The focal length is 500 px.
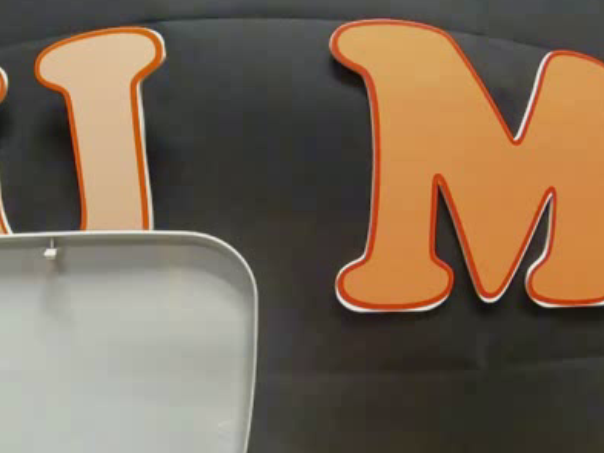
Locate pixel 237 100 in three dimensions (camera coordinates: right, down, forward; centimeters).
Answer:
(-5.9, -14.8, 49.4)

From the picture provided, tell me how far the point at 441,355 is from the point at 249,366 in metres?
0.337

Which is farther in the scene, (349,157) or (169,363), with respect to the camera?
(349,157)

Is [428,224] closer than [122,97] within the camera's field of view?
No

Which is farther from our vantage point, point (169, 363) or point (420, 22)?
point (420, 22)

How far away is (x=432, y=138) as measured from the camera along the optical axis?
1.659 feet

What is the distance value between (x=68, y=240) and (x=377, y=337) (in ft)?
1.255

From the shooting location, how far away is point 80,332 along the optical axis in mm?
234

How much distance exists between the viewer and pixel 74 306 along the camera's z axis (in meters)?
0.232

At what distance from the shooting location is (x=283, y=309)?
20.16 inches

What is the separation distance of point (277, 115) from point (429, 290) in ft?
0.853

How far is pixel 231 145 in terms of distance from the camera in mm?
495

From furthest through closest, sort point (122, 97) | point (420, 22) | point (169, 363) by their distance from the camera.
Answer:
point (420, 22) → point (122, 97) → point (169, 363)

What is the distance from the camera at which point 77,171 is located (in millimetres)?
474

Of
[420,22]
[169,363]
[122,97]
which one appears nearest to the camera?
[169,363]

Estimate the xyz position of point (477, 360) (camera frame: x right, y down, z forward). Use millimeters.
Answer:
(218, 164, 541)

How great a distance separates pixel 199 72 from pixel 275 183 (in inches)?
6.04

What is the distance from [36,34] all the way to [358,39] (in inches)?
14.43

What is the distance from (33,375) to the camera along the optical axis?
225 mm

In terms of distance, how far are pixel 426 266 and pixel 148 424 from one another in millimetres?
356

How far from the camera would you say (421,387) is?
537mm

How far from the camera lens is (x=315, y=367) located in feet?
1.709

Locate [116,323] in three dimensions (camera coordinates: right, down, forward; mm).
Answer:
(-97, 58, 241)
